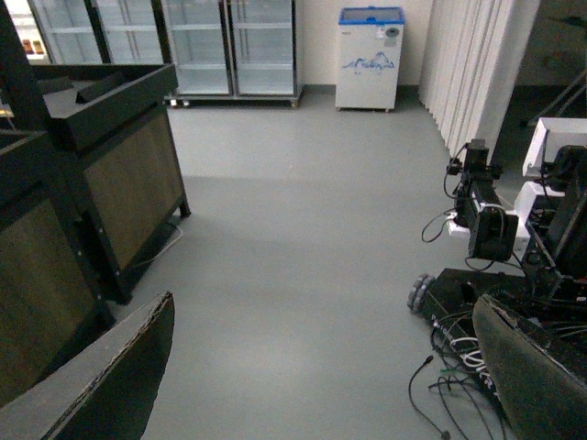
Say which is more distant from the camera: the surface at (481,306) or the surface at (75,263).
the surface at (75,263)
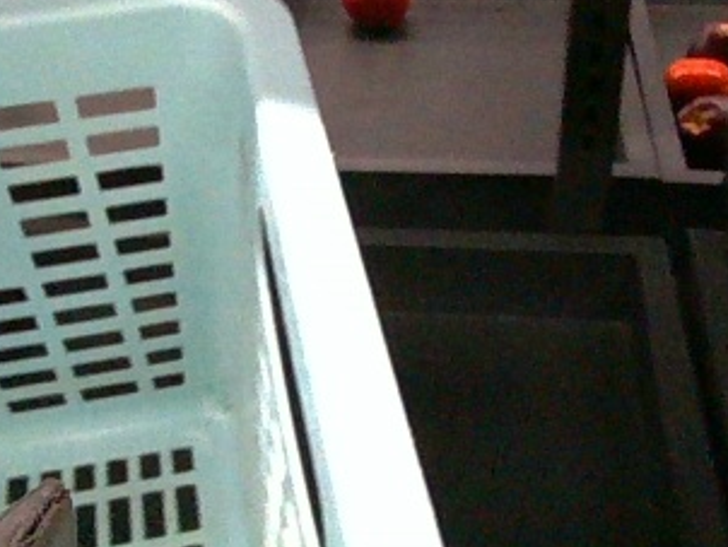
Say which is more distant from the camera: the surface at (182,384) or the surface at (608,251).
the surface at (608,251)
